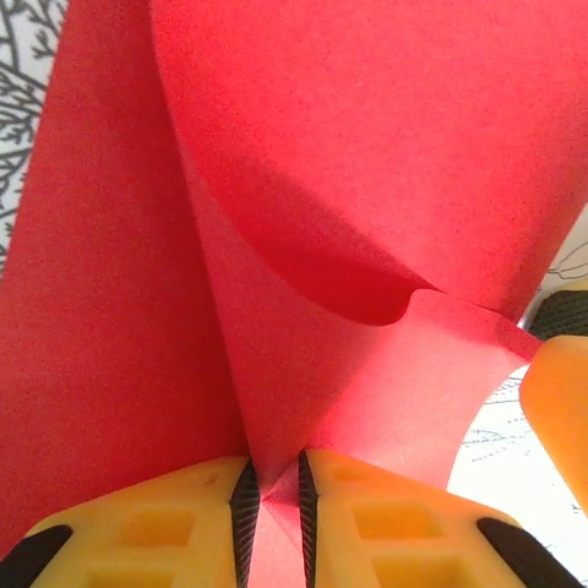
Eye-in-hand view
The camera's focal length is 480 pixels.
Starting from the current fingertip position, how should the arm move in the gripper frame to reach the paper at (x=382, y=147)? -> 0.6 inches to the right, 2.4 inches up and 0.2 inches forward, gripper frame.
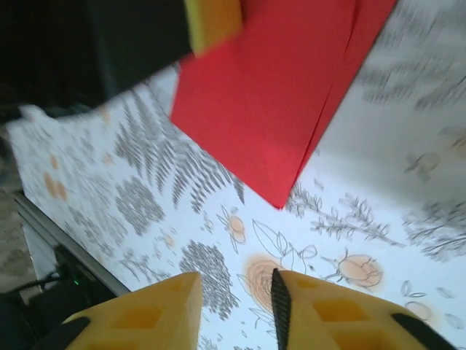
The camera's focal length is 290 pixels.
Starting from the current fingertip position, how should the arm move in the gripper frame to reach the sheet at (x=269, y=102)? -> 0.6 inches to the right, 1.8 inches up and 2.7 inches forward, gripper frame.
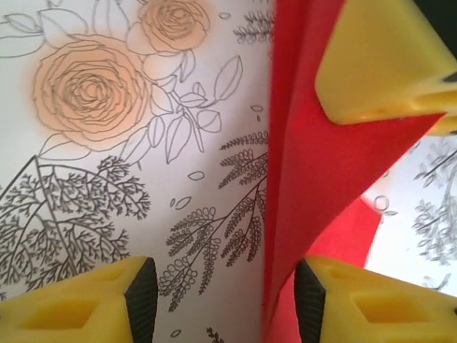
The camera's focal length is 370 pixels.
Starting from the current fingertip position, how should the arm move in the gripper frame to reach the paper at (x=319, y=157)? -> 1.1 inches to the right, 0.8 inches up and 0.9 inches forward, gripper frame.
